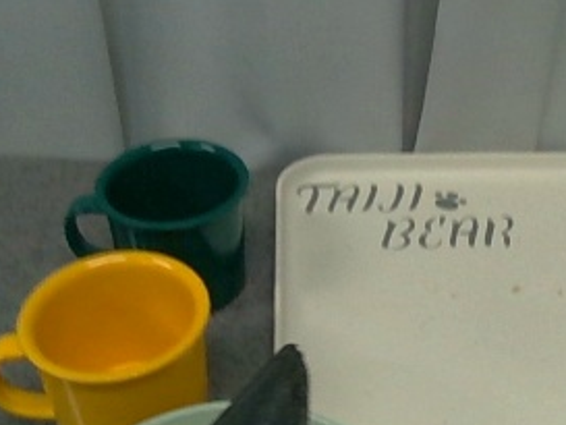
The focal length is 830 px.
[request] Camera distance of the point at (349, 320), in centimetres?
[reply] Roughly 43.9 cm.
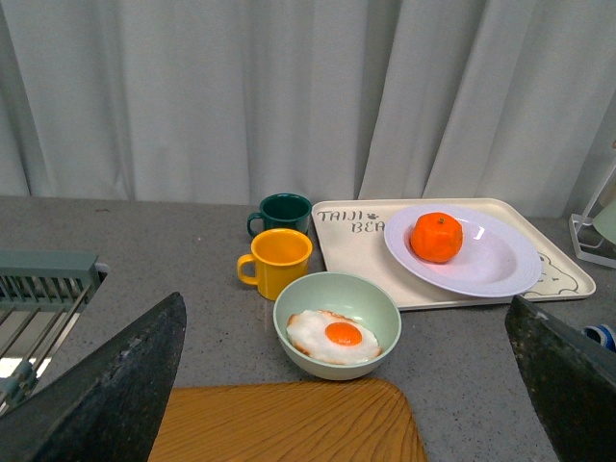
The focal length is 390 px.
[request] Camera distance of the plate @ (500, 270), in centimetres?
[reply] Roughly 56.6 cm.
